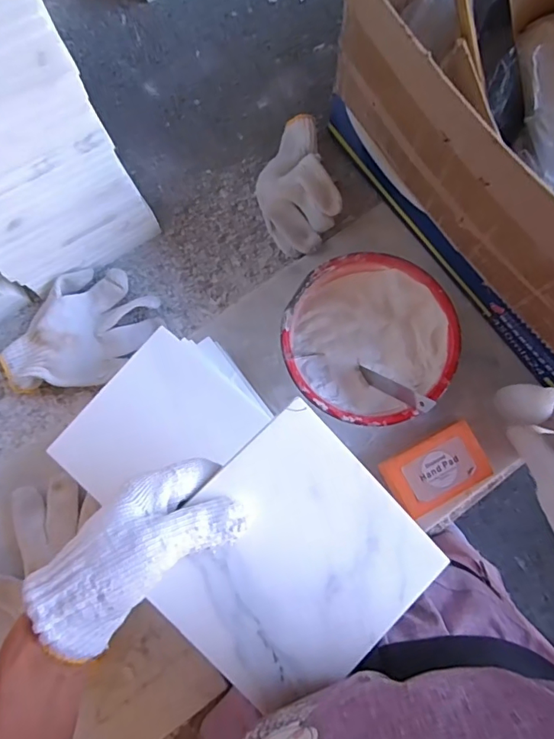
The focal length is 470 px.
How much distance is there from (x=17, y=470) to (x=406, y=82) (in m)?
0.51

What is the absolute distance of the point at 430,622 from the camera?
13.32 inches

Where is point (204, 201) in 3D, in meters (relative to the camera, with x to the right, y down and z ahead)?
(-0.084, -0.196, 0.551)

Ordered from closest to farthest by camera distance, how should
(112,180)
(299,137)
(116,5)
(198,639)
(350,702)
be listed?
(350,702) < (198,639) < (112,180) < (299,137) < (116,5)

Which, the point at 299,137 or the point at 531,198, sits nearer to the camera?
the point at 531,198

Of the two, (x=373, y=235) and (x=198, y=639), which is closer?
(x=198, y=639)

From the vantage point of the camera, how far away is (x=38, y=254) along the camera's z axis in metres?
0.46

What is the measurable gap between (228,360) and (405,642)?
0.28 meters

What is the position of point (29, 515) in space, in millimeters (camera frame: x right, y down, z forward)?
(-243, 143, 465)

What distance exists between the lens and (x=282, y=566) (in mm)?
304

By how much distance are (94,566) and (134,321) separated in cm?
32.6

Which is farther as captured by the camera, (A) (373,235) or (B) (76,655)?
(A) (373,235)

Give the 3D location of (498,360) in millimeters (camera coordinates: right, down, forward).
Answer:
(231, -10, 495)

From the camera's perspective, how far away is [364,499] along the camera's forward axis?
31.2 cm

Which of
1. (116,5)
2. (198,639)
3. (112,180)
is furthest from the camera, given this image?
(116,5)

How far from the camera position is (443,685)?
23.7cm

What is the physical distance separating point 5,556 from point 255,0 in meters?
0.70

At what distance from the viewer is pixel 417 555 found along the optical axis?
317 millimetres

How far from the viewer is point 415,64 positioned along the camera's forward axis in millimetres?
345

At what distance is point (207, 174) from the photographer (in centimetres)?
55.8

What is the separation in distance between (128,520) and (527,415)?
37.0cm

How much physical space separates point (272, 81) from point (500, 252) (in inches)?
14.43

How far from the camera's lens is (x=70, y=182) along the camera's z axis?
40.1cm
